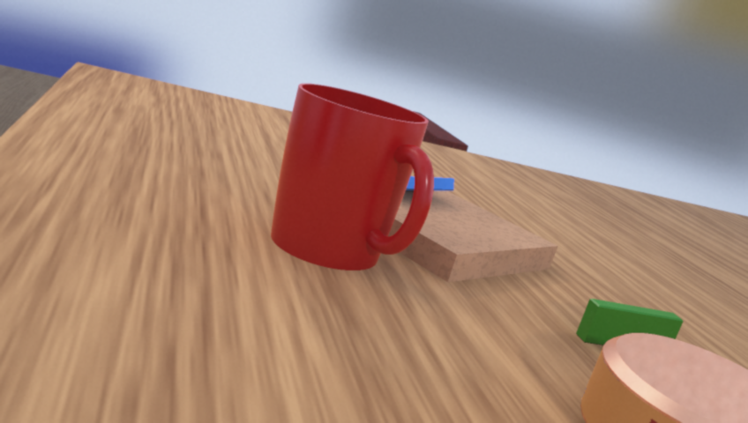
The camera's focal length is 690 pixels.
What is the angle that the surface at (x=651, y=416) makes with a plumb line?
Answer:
about 0°
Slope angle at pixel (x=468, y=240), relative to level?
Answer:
about 0°
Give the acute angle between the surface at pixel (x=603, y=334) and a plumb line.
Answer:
about 0°
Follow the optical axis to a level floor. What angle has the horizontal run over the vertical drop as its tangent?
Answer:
about 74°
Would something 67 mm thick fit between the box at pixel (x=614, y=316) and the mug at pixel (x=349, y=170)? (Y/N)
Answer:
Y
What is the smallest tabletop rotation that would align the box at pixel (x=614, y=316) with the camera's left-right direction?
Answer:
about 13°
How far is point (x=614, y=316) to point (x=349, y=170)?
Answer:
about 165 mm
